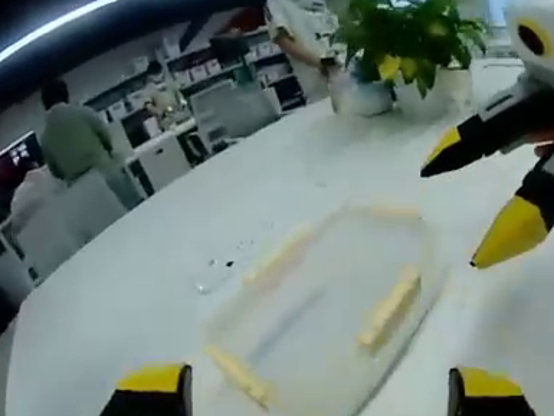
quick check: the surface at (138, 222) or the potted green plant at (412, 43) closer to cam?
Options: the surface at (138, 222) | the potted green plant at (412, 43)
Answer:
the potted green plant at (412, 43)
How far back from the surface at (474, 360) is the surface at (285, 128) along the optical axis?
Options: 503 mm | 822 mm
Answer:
822 mm
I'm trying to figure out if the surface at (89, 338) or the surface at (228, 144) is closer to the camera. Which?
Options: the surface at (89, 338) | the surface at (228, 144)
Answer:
the surface at (89, 338)
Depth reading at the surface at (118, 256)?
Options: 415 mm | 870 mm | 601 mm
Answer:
601 mm
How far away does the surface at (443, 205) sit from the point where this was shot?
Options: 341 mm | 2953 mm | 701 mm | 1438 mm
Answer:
341 mm
